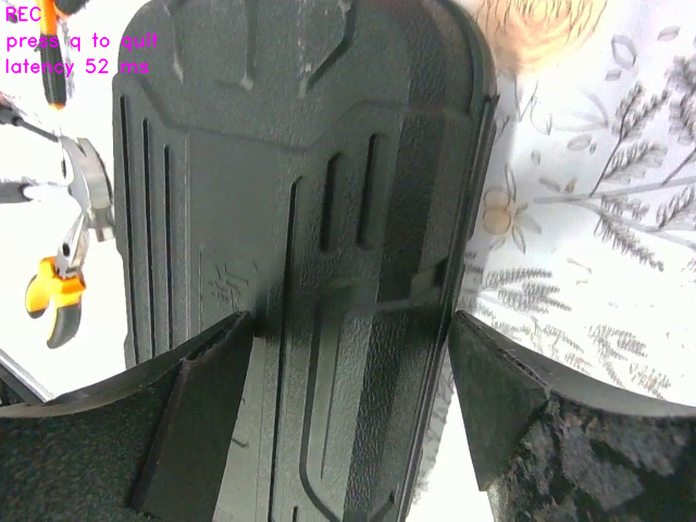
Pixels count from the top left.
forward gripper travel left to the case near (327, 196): 0.01 m
